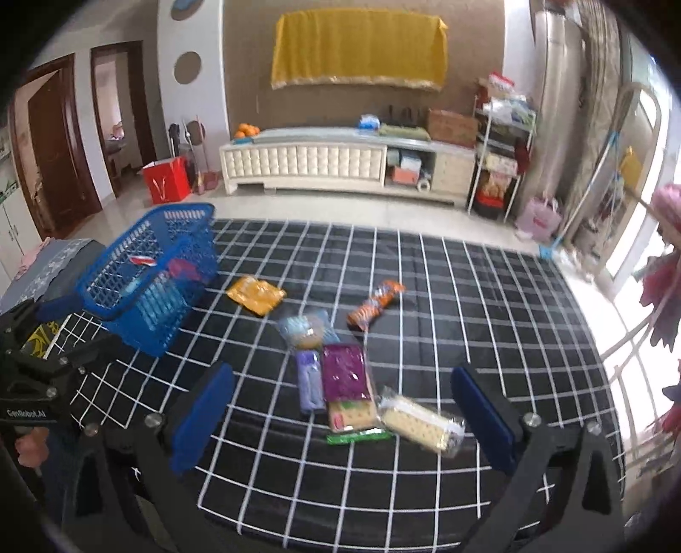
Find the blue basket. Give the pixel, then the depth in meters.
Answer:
(144, 289), 0.247 meters

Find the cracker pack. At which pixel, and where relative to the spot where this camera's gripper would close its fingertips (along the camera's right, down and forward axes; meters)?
(421, 420), offset (0.085, 0.108, 0.121)

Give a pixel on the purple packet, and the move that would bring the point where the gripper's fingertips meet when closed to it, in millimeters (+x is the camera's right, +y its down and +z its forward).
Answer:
[342,370], offset (0, 58, 165)

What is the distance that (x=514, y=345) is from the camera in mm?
337

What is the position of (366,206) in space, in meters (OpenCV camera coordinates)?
(0.149, -0.503, 1.529)

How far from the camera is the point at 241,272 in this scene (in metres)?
0.448

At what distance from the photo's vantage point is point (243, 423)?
260 millimetres

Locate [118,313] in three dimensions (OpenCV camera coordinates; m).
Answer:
(-0.255, 0.027, 0.214)

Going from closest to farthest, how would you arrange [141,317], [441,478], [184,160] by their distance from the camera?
[441,478] < [141,317] < [184,160]

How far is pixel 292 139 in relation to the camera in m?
1.410

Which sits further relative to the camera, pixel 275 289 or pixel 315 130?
pixel 315 130

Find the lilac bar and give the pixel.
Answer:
(309, 383)

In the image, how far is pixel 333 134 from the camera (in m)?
1.403

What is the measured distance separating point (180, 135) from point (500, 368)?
2.470m

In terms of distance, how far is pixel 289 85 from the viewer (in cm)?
141.1

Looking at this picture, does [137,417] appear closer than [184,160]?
Yes

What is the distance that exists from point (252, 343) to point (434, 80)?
6.035ft

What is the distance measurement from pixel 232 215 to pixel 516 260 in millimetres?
1512

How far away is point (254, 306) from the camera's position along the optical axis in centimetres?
38.5

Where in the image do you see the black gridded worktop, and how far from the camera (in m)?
[425,297], 0.409 m

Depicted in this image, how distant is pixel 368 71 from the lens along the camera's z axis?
1.246 m

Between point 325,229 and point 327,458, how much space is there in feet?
1.451
